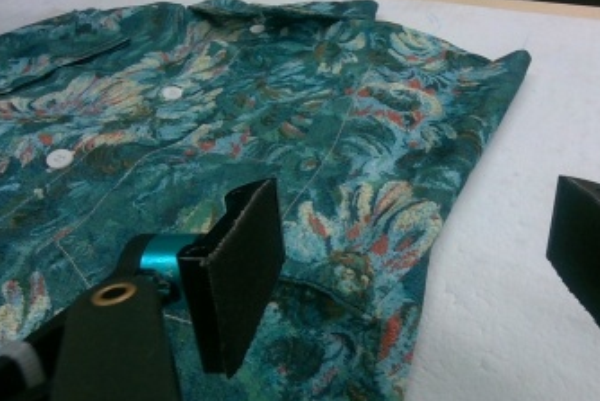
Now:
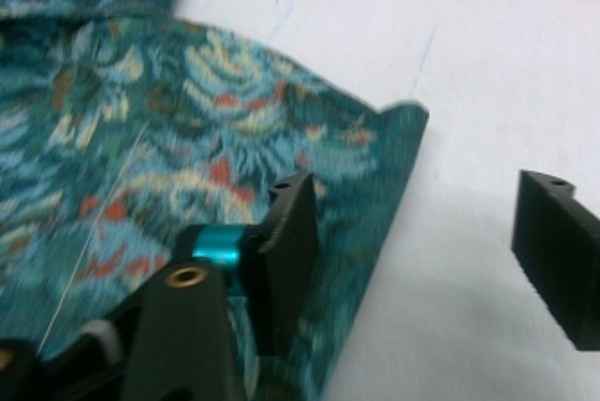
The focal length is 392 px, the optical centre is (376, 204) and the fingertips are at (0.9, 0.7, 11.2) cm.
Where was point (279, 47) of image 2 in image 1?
[439, 37]
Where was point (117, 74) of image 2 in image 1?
[350, 46]
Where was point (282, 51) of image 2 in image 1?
[442, 38]
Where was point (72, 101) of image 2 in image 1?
[325, 57]
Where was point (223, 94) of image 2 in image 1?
[411, 55]
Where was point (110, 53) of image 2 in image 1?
[348, 35]
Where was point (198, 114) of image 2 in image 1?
[397, 63]
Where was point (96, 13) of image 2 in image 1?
[343, 16]
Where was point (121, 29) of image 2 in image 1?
[356, 23]
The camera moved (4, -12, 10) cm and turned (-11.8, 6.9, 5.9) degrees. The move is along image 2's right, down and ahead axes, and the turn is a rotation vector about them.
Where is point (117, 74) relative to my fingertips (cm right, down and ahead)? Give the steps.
Match in image 1: (350, 46)
Lens distortion: small
Corrected for the turn = (350, 46) rotated by (11.8, -6.9, -5.9) degrees = (273, -55)
Parallax in x = 273 - 117 = 156 px
Pixels from centre = 273 - 376 = -103 px
Depth = (focal length * move right - pixels from centre * move ahead) / parallax = (392 * 4 - (-103) * 10) / 156 = (1568 - (-1030)) / 156 = 2598 / 156 = 16.7 cm
Right of the camera ~ -11.2 cm
Down from the camera ~ -5.6 cm
Offset = (right, down, depth) - fingertips = (-11.2, -5.6, 16.7) - (0.9, 0.7, 11.2) = (-12.1, -6.3, 5.5) cm
If I closed now, would that point be between the fingertips? no
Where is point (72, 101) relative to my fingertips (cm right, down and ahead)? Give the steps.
Match in image 1: (325, 57)
Lens distortion: small
Corrected for the turn = (325, 57) rotated by (11.8, -6.9, -5.9) degrees = (246, -40)
Parallax in x = 246 - 72 = 174 px
Pixels from centre = 246 - 376 = -130 px
Depth = (focal length * move right - pixels from centre * move ahead) / parallax = (392 * 4 - (-130) * 10) / 174 = (1568 - (-1300)) / 174 = 2868 / 174 = 16.5 cm
Right of the camera ~ -13.0 cm
Down from the camera ~ -4.4 cm
Offset = (right, down, depth) - fingertips = (-13.0, -4.4, 16.5) - (0.9, 0.7, 11.2) = (-13.9, -5.1, 5.3) cm
If I closed now, would that point be between the fingertips? no
